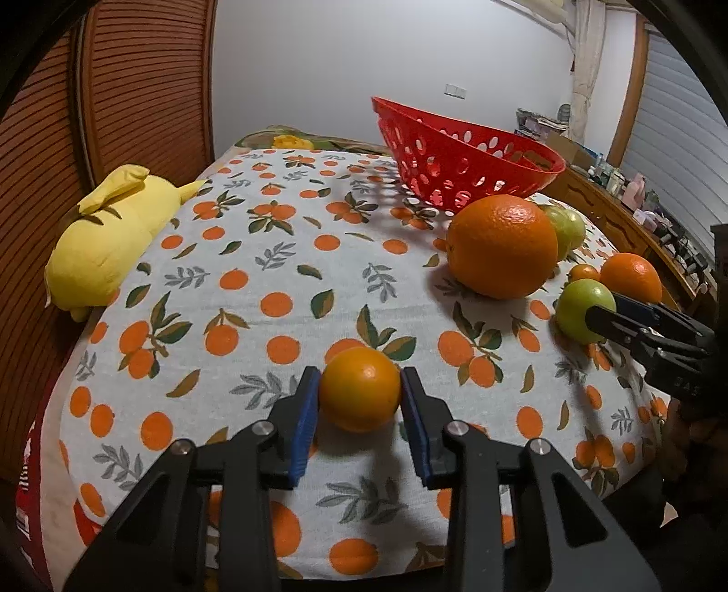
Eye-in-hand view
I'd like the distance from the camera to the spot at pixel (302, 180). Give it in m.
0.305 m
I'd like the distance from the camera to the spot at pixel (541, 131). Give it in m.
1.501 m
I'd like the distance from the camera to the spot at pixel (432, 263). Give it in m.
0.221 m
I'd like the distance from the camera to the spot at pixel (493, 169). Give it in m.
0.206 m
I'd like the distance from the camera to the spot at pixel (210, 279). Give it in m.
0.177 m
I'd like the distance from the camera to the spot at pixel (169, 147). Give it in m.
0.695 m
